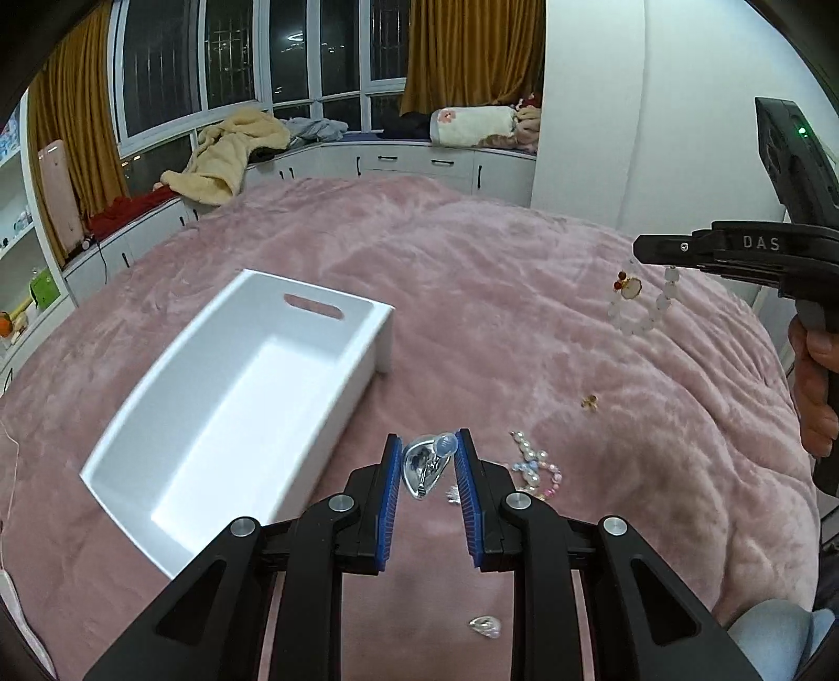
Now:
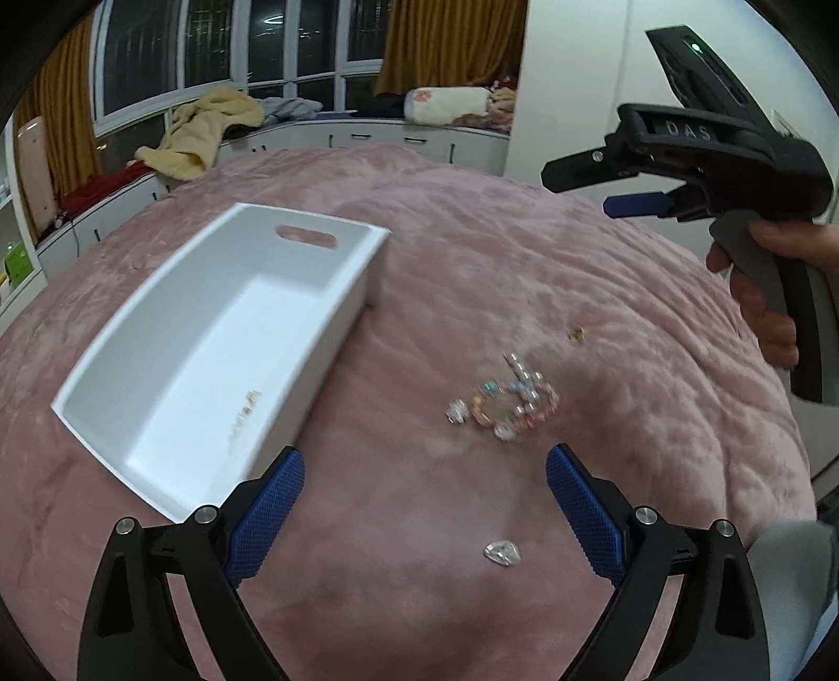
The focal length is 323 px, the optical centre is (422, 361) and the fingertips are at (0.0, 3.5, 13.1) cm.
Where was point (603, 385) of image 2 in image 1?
[610, 461]
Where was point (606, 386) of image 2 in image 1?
[613, 463]
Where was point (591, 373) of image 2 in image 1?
[599, 448]
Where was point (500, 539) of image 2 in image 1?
[485, 614]
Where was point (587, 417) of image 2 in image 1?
[588, 498]
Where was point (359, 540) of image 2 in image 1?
[355, 606]
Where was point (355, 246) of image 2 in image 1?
[360, 323]
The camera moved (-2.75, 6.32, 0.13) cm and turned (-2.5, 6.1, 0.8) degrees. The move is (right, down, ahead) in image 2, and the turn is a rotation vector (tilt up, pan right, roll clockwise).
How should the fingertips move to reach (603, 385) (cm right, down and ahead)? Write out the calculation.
Match in image 1: (610, 461)
Lens distortion: too large to triangulate
Depth by eye ≈ 30.7 cm
Right of the camera ≈ 19.3 cm
Down from the camera ≈ 2.6 cm
Offset = (right, down, depth) − fingertips = (19.3, 2.6, 30.7) − (0.0, 3.5, 13.1) = (19.3, -0.9, 17.6) cm
Between the fingers? no
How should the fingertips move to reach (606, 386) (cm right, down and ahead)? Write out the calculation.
Match in image 1: (613, 463)
Lens distortion: too large to triangulate
Depth by eye ≈ 30.5 cm
Right of the camera ≈ 19.6 cm
Down from the camera ≈ 2.7 cm
Offset = (right, down, depth) − fingertips = (19.6, 2.7, 30.5) − (0.0, 3.5, 13.1) = (19.6, -0.8, 17.4) cm
Between the fingers? no
